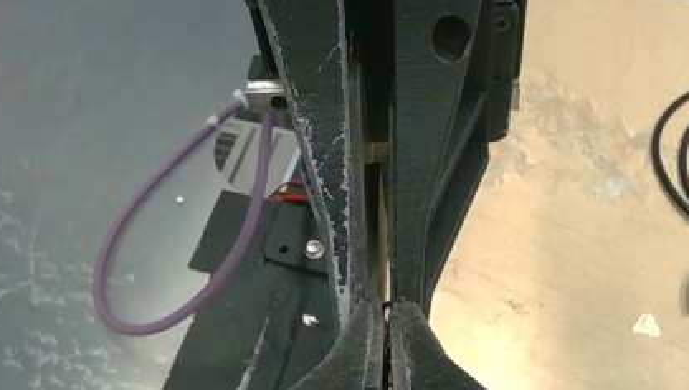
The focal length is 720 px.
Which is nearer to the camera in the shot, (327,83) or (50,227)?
(327,83)

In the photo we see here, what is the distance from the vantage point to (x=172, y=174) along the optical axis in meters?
0.547

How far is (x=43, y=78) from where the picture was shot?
60.9 centimetres

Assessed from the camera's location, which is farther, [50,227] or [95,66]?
[95,66]

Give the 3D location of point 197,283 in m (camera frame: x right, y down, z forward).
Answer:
(-0.098, 0.059, 0.497)

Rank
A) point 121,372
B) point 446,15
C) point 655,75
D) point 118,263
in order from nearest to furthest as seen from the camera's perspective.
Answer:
point 446,15
point 121,372
point 118,263
point 655,75

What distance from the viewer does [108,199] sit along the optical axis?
1.766ft

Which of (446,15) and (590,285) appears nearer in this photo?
(446,15)

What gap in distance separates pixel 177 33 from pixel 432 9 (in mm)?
524

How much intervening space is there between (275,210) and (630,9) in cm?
37.5

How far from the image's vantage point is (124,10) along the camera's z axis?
25.61 inches

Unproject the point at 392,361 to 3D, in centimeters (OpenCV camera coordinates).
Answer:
(0.7, 2.5, 11.0)

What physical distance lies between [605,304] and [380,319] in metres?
0.386

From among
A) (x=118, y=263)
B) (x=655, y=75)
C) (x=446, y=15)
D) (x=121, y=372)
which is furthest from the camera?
(x=655, y=75)

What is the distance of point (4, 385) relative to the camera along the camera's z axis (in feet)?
1.529

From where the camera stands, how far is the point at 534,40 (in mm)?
614

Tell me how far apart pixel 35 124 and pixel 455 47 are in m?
0.510

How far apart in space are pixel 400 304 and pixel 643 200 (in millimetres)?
435

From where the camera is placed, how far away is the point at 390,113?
15.8cm

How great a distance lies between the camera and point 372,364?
4.11 inches

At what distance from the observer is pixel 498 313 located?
0.478 meters

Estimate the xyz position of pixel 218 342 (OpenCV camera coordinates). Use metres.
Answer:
(-0.079, 0.094, 0.471)

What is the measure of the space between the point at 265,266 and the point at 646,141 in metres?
0.310
